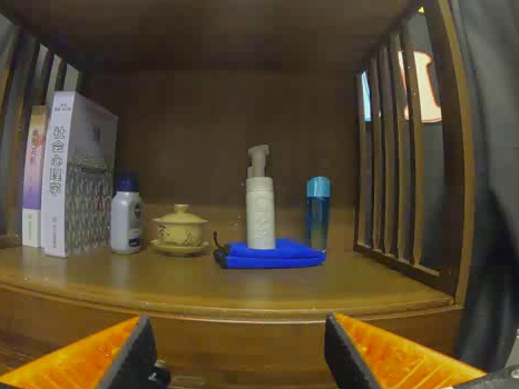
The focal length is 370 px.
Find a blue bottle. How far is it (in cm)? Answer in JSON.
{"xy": [320, 187], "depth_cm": 52.9}
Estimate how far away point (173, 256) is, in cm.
50.6
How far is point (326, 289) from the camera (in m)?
0.35
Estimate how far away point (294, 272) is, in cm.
43.3
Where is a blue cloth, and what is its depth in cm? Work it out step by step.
Location: (290, 257)
Endpoints: (224, 255), (322, 251)
Size in the image = √((322 − 224)² + (255 − 251)²) = 98 px
Real size ≈ 13.0 cm
Depth = focal length × real size / size in the image = 370 × 13.0 / 98 = 49.1 cm
